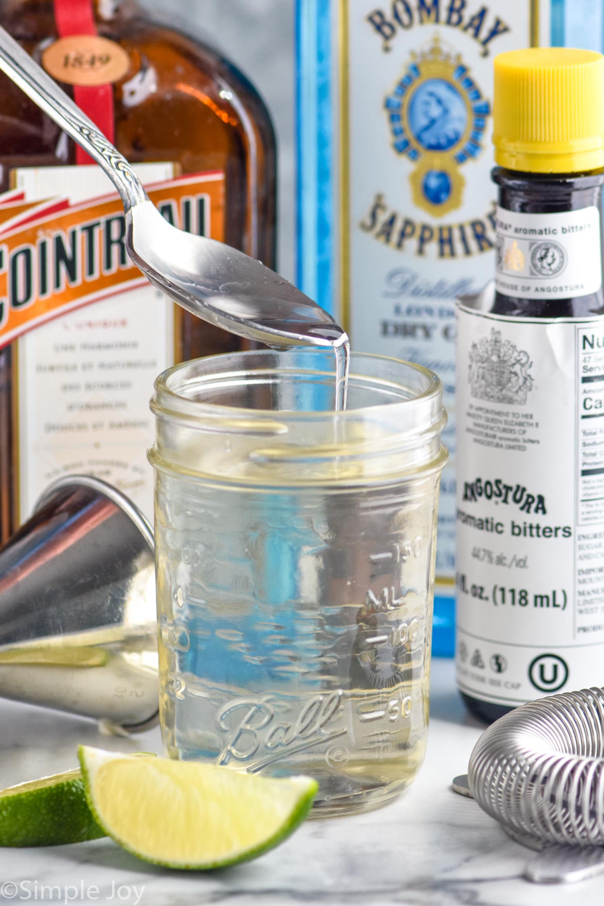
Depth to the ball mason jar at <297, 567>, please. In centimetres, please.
about 50.5 centimetres
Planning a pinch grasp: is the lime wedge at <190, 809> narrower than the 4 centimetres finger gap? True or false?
true
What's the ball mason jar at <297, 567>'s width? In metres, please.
about 0.065 metres
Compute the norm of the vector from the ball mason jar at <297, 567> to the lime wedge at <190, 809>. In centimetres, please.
about 6.3 centimetres
